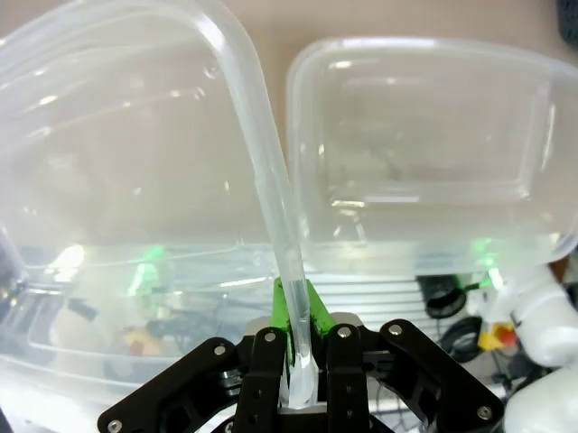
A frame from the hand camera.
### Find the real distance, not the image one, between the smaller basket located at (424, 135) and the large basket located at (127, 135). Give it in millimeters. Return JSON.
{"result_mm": 301}

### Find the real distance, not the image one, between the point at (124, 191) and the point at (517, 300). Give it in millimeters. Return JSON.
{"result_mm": 597}

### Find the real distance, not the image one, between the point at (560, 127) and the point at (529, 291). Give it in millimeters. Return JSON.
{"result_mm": 282}

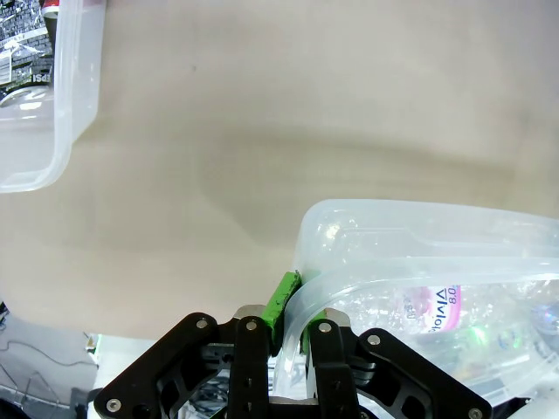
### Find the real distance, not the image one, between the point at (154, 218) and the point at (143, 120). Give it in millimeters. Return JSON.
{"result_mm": 99}

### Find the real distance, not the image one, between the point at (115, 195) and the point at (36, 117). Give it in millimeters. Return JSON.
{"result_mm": 117}

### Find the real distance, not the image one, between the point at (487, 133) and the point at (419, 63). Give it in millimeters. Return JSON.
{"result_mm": 117}

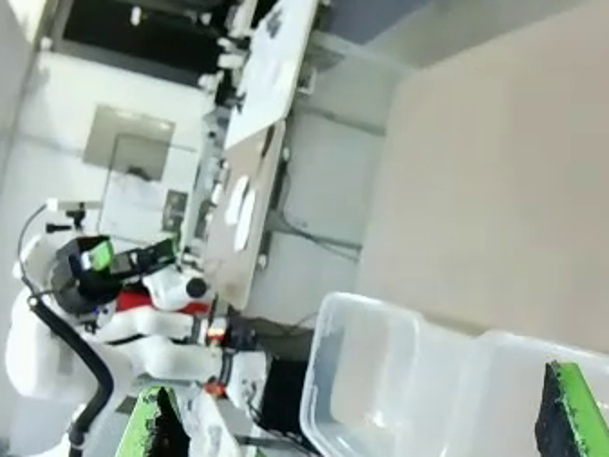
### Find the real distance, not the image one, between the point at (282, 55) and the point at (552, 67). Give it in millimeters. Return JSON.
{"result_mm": 1654}

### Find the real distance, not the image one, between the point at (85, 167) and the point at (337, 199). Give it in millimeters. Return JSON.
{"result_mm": 2807}

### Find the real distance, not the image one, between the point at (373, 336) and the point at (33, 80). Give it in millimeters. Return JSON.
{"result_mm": 4741}

